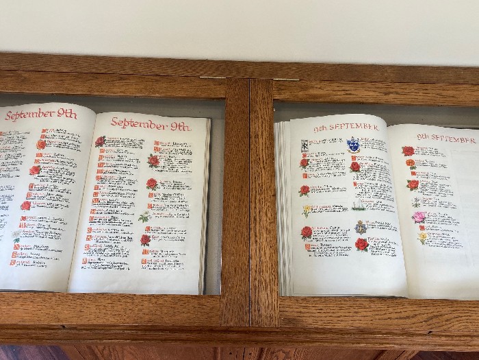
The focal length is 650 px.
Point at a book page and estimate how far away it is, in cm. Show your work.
Position in the image: (143, 206)
Opposite edges: (128, 292), (159, 116)
Size in pixels = √((159 − 128)² + (292 − 116)²) = 179 px
Physical size ≈ 36.0 cm
Distance from the camera = focal length × physical size ÷ size in pixels = 650 × 36.0 ÷ 179 = 130.7 cm
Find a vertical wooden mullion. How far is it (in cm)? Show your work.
Position in the image: (236, 206)
Opposite edges: (234, 326), (238, 79)
Size in pixels = √((238 − 234)² + (326 − 79)²) = 247 px
Physical size ≈ 48.6 cm
Distance from the camera = focal length × physical size ÷ size in pixels = 650 × 48.6 ÷ 247 = 127.9 cm
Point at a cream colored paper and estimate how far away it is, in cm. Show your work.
Position in the image: (338, 213)
Opposite edges: (332, 116), (353, 294)
Size in pixels = √((353 − 332)² + (294 − 116)²) = 179 px
Physical size ≈ 36.1 cm
Distance from the camera = focal length × physical size ÷ size in pixels = 650 × 36.1 ÷ 179 = 131.1 cm
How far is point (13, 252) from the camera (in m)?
1.253
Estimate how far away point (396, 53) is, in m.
1.444
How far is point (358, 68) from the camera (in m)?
1.452
